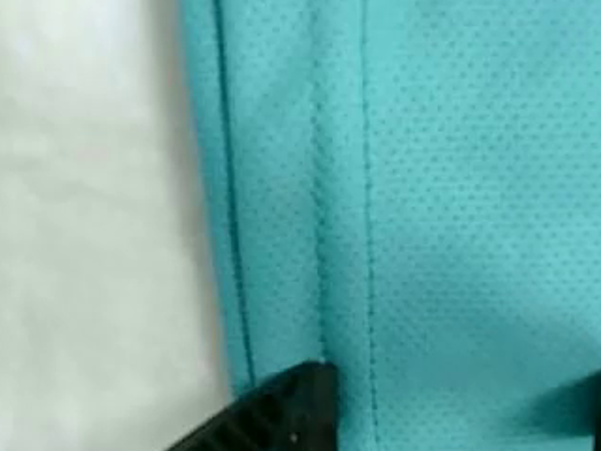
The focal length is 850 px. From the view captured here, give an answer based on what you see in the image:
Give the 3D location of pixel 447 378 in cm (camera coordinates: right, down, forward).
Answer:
(2.3, 2.4, 13.3)

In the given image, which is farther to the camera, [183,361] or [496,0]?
[183,361]

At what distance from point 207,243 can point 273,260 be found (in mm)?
17

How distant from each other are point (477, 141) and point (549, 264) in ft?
0.071

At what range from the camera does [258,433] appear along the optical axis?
0.116 metres

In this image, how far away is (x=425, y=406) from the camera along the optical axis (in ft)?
0.442

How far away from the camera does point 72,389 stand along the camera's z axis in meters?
0.150

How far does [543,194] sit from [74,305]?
7.9 centimetres

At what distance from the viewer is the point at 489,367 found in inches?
5.17

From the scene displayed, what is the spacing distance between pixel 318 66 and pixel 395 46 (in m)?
0.011

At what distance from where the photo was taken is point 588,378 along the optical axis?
130 millimetres

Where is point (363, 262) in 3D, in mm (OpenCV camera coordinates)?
(9, 5, 127)

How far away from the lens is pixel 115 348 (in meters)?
0.147

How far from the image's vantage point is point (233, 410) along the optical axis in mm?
115

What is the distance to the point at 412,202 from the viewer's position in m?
0.124

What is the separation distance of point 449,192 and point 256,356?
0.039 m

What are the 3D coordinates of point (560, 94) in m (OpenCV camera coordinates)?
(0.037, -0.019, 0.120)

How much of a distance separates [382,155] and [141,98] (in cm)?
4.0

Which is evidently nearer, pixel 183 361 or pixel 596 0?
pixel 596 0

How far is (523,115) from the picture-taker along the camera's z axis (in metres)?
0.121
